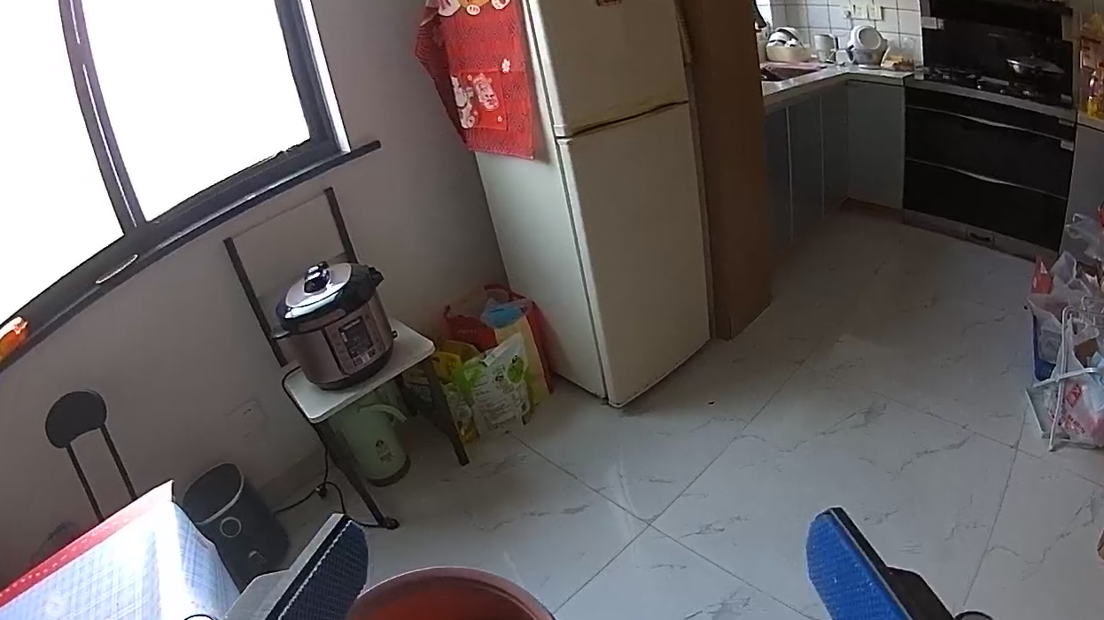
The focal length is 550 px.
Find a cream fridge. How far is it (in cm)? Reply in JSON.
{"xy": [598, 223], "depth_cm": 138.0}
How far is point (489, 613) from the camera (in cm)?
49.5
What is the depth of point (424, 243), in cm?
171.7
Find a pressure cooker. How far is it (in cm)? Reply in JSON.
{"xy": [338, 335], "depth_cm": 121.4}
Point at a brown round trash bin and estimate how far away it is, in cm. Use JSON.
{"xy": [416, 603], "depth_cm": 49.6}
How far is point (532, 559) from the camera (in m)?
1.31
